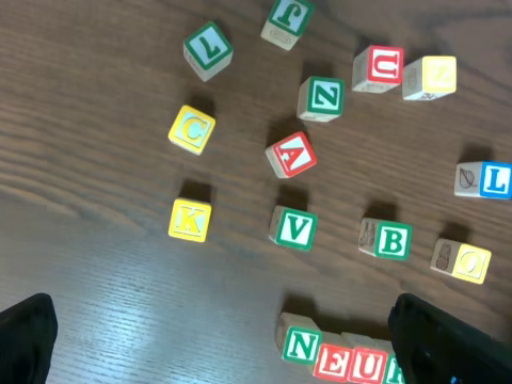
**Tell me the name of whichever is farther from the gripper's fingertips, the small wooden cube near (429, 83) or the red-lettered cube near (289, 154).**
The small wooden cube.

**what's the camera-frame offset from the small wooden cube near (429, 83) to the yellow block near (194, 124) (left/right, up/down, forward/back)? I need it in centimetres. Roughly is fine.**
Left: 20 centimetres; down: 4 centimetres; back: 1 centimetre.

